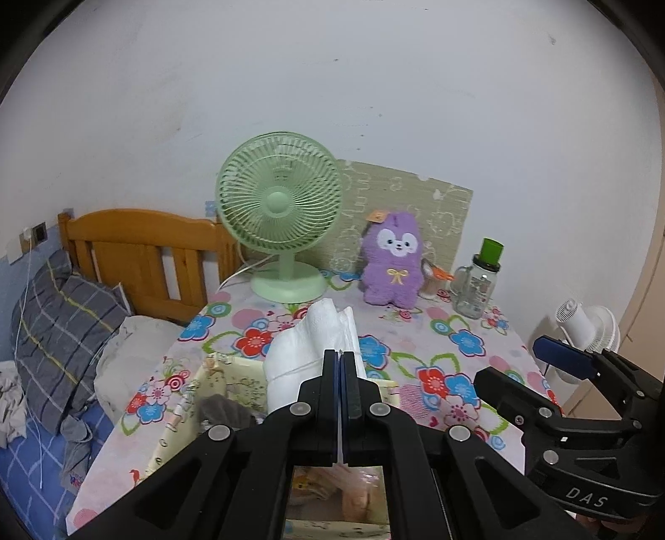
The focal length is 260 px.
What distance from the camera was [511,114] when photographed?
459 millimetres

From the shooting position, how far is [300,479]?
7.09 inches

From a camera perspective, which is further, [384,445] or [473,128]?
[473,128]

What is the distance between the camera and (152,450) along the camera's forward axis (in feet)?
0.615

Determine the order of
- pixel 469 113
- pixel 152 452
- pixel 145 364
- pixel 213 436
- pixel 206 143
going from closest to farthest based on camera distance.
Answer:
pixel 213 436 < pixel 152 452 < pixel 145 364 < pixel 469 113 < pixel 206 143

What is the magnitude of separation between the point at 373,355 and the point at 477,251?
44.4 centimetres

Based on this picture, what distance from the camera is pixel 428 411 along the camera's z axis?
0.305 m

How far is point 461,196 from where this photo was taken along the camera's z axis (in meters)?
0.575

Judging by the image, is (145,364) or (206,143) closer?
(145,364)

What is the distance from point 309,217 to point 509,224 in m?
0.556

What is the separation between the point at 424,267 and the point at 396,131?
335 mm

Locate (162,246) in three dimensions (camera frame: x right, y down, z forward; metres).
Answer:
(-0.523, -0.083, 0.668)

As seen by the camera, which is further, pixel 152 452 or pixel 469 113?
pixel 469 113

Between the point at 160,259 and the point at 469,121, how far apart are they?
953mm

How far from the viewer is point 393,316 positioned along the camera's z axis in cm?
51.4

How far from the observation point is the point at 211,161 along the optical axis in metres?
0.576

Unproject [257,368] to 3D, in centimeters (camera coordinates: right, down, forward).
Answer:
(-7.3, 9.5, 23.0)

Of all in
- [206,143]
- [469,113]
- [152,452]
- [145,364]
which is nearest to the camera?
[152,452]

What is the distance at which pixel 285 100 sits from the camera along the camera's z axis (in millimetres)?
512

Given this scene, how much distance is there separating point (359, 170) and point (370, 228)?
141 millimetres

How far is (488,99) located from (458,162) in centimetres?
21.0

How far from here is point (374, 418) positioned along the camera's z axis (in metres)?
0.070

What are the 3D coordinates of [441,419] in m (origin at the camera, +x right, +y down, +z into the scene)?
(0.152, 0.203, 0.290)
